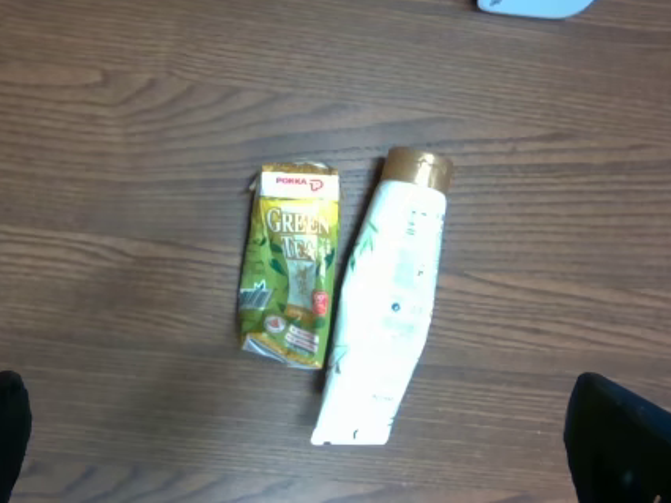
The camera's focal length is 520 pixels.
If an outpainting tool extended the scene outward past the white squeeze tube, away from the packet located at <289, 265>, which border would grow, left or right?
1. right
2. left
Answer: 1.
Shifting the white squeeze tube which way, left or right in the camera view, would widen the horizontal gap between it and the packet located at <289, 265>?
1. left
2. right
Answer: 2.
